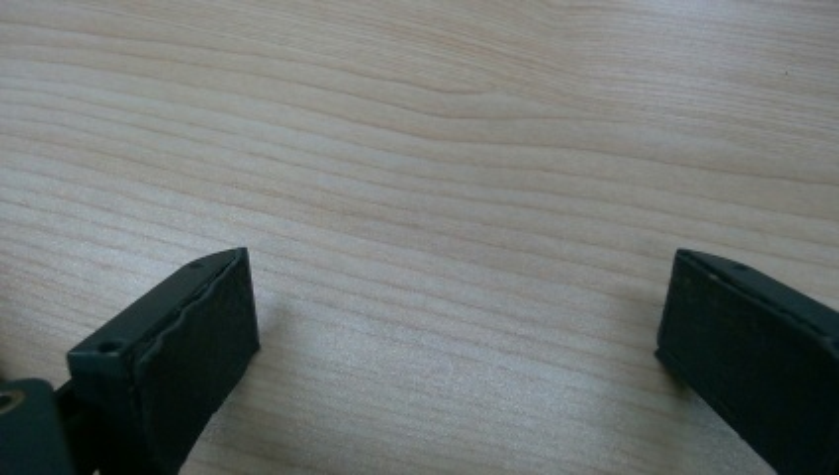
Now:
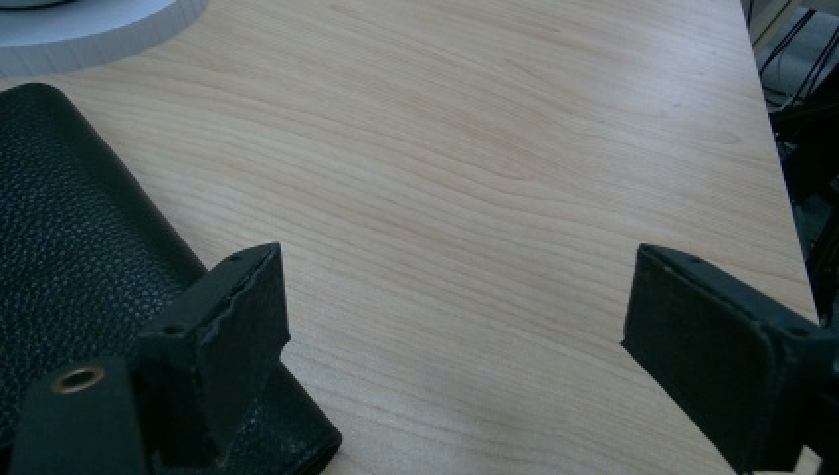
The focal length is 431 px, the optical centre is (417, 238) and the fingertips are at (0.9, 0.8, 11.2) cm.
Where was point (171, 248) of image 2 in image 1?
out of view
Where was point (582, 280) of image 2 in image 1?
[572, 244]
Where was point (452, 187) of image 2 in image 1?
[366, 121]
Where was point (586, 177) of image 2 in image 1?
[578, 73]
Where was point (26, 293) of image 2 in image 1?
out of view
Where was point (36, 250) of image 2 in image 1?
out of view
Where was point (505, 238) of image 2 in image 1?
[447, 192]
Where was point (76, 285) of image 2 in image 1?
out of view
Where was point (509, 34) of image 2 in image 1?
out of view
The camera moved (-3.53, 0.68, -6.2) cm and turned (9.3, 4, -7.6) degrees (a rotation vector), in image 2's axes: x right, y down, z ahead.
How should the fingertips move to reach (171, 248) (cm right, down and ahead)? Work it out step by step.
Match in image 1: out of view, so can't triangulate
Estimated depth ≈ 13.4 cm
Right of the camera = (x - centre x) × depth / focal length = (171 - 417) × 13.4 / 431 = -7.6 cm
Down from the camera = (y - centre y) × depth / focal length = (248 - 238) × 13.4 / 431 = 0.3 cm
From the fingertips = (right, down, depth) - fingertips = (-7.6, 0.3, 13.4) - (0.9, 0.8, 11.2) = (-8.5, -0.5, 2.2) cm
Is that point where the fingertips would close? no
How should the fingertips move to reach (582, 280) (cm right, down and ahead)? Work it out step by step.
Match in image 1: (572, 244)
Lens distortion: small
Without the rotation = (572, 244) rotated by (-9.3, -4, 7.6) degrees = (535, 332)
Disparity in y = 332 - 280 = 52 px
Pixels from centre = 332 - 238 = 94 px
Depth = (focal length × move down - pixels from centre × move ahead) / disparity = (431 × 0.68 - 94 × (-6.2)) / 52 = (293.08 - (-582.8)) / 52 = 875.88 / 52 = 16.8 cm
Right of the camera = (x - centre x) × depth / focal length = (582 - 417) × 16.8 / 431 = 6.4 cm
Down from the camera = (y - centre y) × depth / focal length = (280 - 238) × 16.8 / 431 = 1.6 cm
From the fingertips = (right, down, depth) - fingertips = (6.4, 1.6, 16.8) - (0.9, 0.8, 11.2) = (5.5, 0.8, 5.6) cm
Is that point where the fingertips would close? no
